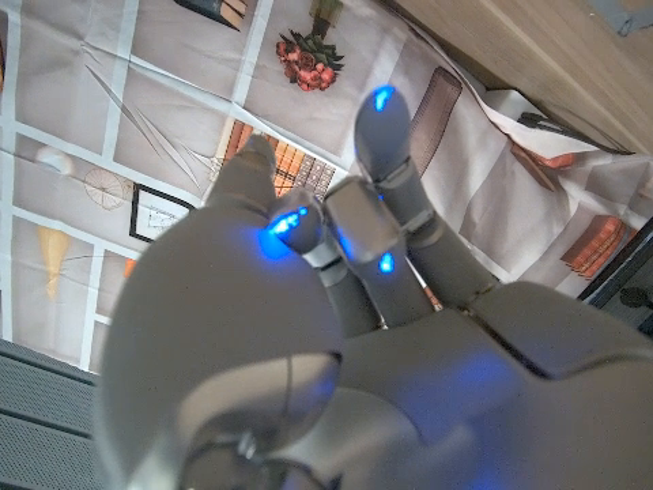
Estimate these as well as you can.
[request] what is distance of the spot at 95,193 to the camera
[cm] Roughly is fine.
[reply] Close to 52 cm.
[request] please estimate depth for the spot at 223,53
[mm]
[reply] Maybe 450 mm.
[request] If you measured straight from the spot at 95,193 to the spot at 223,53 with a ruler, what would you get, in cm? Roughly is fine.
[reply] Looks like 31 cm.
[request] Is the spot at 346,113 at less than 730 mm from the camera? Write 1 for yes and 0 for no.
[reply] 1
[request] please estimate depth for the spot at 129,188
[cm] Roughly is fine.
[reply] I'd say 52 cm.
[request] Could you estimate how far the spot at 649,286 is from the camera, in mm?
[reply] Around 1254 mm.
